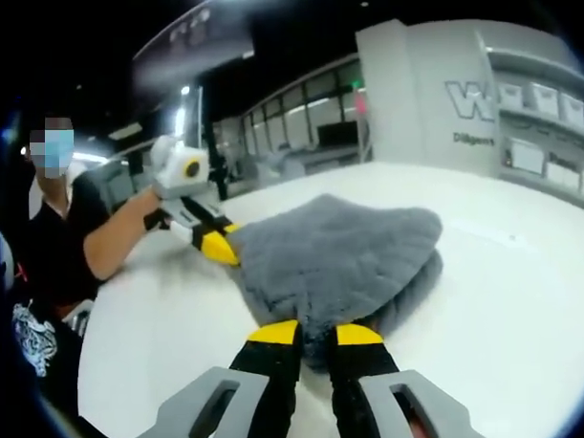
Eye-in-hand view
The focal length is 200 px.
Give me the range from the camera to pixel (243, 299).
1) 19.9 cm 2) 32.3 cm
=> 1) 19.9 cm
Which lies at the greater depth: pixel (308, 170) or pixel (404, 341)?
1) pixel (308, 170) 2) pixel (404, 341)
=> 1) pixel (308, 170)
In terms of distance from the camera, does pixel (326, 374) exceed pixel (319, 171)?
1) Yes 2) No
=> 2) No
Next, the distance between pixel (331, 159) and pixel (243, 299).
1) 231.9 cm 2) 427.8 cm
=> 1) 231.9 cm
